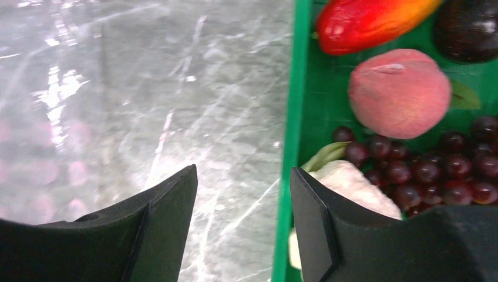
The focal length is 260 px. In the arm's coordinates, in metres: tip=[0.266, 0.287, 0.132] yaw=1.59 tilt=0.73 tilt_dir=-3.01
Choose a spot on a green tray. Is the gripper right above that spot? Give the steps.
Green tray: pixel (319, 108)
Going straight down, the gripper lands at: (260, 141)
Offset right in the picture ≈ 0.060 m
Offset up in the picture ≈ 0.034 m
Picture right, in the arm's axes = (cos(yaw), sin(yaw)) = (cos(1.59), sin(1.59)) = (-0.019, 1.000)
Picture up, in the arm's axes = (-sin(yaw), cos(yaw)) = (-1.000, -0.019)
Move = offset right × picture right + offset up × picture up = 0.060 × (-0.019, 1.000) + 0.034 × (-1.000, -0.019) = (-0.035, 0.059) m
Goal = tip + move = (0.266, 0.287) + (-0.035, 0.059) = (0.231, 0.346) m
Distance to move = √((-0.035)² + 0.059²) = 0.069 m
Lined up (within 0.02 m)? 0.069 ≥ 0.02, so no
